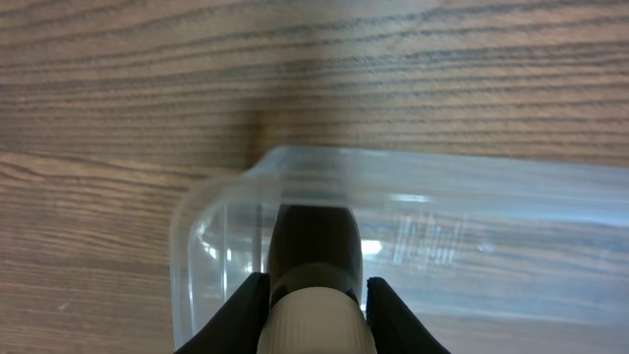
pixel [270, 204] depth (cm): 20.2
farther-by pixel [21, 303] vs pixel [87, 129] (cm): 4.0
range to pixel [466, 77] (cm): 17.7
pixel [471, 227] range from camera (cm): 20.4
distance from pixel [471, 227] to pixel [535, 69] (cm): 9.9
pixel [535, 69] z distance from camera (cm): 17.5
